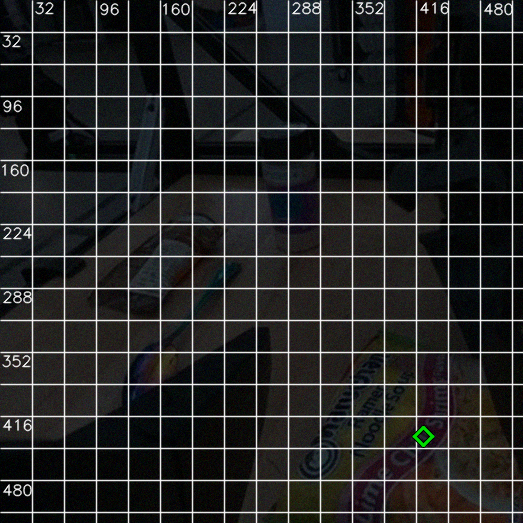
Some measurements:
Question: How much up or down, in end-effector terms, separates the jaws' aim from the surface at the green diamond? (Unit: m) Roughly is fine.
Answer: 0.10 m down

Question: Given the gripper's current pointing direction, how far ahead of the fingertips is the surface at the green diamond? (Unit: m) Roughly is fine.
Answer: about 0.09 m

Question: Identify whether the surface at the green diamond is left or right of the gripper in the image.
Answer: right

